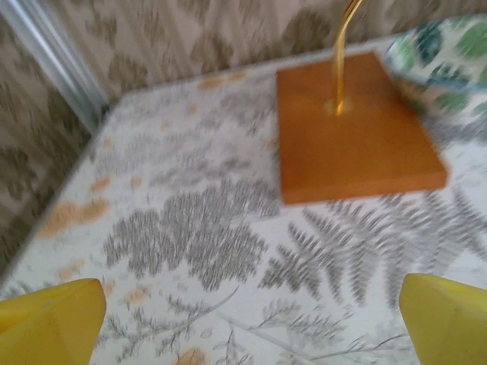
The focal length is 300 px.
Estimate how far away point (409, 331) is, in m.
0.089
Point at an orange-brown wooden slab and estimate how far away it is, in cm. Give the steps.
Position in the image: (373, 150)
Edges: (279, 133), (419, 119)
Size in pixels = sqrt((419 - 279)^2 + (133 - 119)^2) = 141 px
Physical size ≈ 11.9 cm
Distance = focal length * physical size / size in pixels = 300 * 11.9 / 141 = 25.3 cm
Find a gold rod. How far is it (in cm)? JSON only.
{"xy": [338, 57], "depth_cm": 25.2}
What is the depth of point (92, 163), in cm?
35.7
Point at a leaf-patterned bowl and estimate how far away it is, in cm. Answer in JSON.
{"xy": [437, 61], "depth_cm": 28.8}
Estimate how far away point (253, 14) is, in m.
0.407
